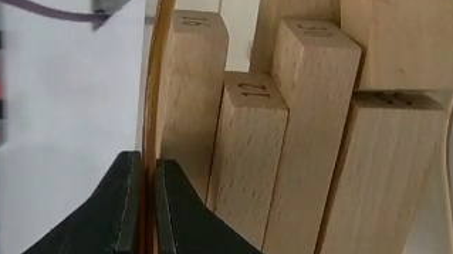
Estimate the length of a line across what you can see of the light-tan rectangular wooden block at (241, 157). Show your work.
Physical size ≈ 1.5 cm
Endpoints: (215, 154), (277, 163)
Size in the image = sqrt((277 - 215)^2 + (163 - 154)^2) = 63 px
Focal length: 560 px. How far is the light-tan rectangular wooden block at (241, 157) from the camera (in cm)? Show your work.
Depth = focal length * physical size / size in the image = 560 * 1.5 / 63 = 13.3 cm
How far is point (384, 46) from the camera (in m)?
0.129
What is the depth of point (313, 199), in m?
0.135
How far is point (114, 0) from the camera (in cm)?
44.7
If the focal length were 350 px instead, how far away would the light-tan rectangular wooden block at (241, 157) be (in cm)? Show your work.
Depth = focal length * physical size / size in the image = 350 * 1.5 / 63 = 8.3 cm
